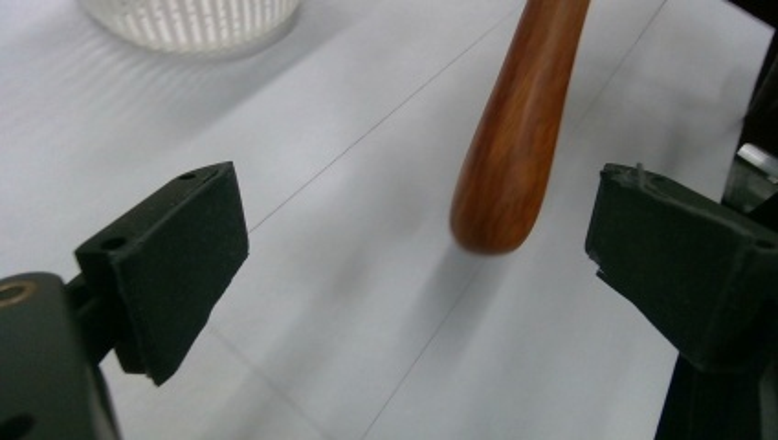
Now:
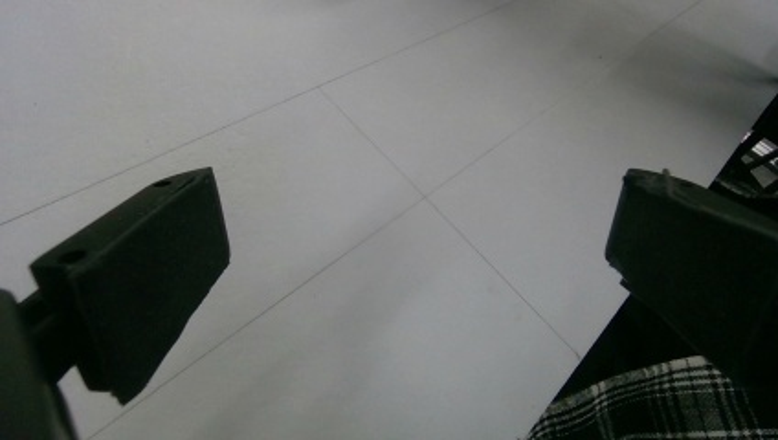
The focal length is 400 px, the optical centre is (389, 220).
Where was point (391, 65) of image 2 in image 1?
[286, 222]
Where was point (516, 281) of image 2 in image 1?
out of view
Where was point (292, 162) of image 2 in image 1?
out of view
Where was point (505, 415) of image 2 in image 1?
out of view
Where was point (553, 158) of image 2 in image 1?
[513, 322]
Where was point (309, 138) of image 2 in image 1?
[168, 401]
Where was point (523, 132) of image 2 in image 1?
[473, 290]
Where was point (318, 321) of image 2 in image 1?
out of view
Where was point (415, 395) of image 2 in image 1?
out of view
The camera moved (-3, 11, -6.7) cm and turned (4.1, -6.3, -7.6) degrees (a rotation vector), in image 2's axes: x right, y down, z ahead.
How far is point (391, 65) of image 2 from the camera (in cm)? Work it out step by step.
Match in image 1: (286, 222)
Lens distortion: small
Without the rotation = (286, 222) rotated by (-4.1, 6.3, 7.6) degrees = (330, 240)
Parallax in y = 240 - 65 = 175 px
Pixels from centre = 240 - 220 = 20 px
Depth = (focal length · move down - pixels from centre · move ahead) / parallax = (400 · 11 - 20 · (-6.7)) / 175 = (4400 - (-134)) / 175 = 4534 / 175 = 25.9 cm
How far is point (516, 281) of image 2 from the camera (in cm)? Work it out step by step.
Match in image 1: out of view, so can't triangulate
Depth by eye ≈ 19.9 cm
